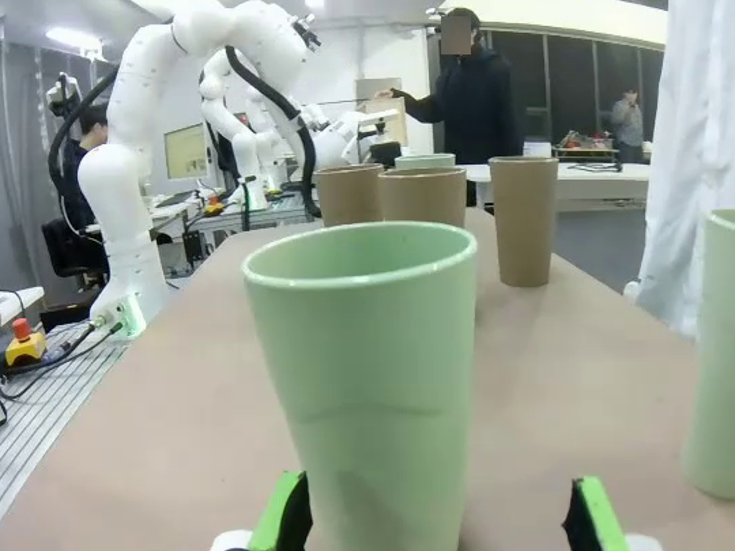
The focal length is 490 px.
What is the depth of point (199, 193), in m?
2.932
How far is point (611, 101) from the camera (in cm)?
581.4
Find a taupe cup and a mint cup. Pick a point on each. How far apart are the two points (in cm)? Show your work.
Taupe cup: pixel (523, 181), depth ≈ 54.9 cm
Mint cup: pixel (362, 308), depth ≈ 14.9 cm
Offset across the image ≈ 22.4 cm
Depth offset = 54.9 − 14.9 = 40.0 cm
Straight-line distance = √(offset across the image² + depth offset²) = √(22.4² + 40.0²) = 45.8 cm
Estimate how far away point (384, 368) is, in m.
0.160
